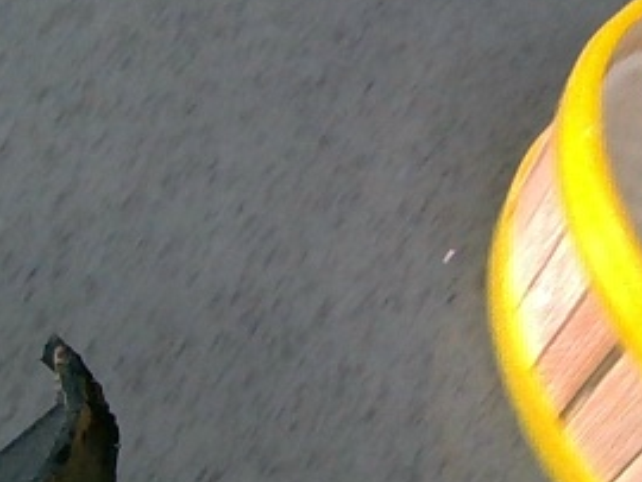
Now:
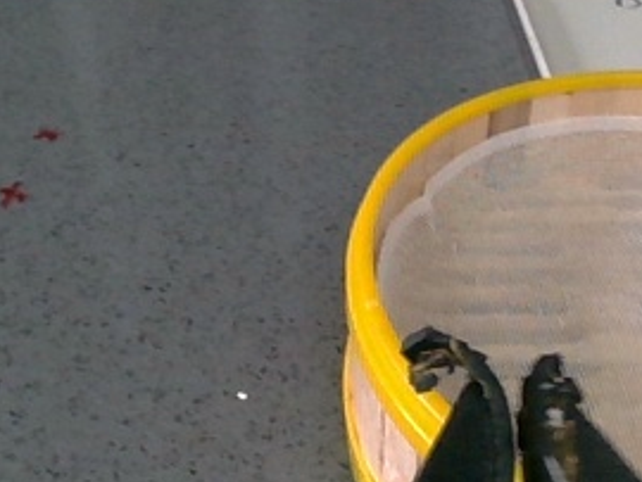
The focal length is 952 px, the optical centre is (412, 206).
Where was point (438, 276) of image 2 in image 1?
[637, 133]
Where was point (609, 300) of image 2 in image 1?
out of view
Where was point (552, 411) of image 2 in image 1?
on the gripper
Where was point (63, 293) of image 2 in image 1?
[258, 10]
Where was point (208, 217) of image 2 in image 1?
out of view
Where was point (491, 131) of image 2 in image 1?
out of view
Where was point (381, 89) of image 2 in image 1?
out of view
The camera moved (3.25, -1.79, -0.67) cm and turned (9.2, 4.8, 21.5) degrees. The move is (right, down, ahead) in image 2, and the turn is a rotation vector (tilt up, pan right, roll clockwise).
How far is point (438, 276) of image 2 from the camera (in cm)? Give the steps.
Same point in image 1: (637, 133)
Lens distortion: small
Without the rotation = (637, 133) rotated by (-9.2, -4.8, -21.5) degrees = (542, 221)
Disparity in x = 542 - 438 = 104 px
Pixels from centre = 542 - 412 = 130 px
Depth = (focal length * move right - pixels from centre * move ahead) / disparity = (952 * 3.25 - 130 * (-0.67)) / 104 = (3094 - (-87.1)) / 104 = 3181.1 / 104 = 30.6 cm
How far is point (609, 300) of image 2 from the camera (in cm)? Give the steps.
Same point in image 1: out of view, so can't triangulate
Depth ~ 31.0 cm
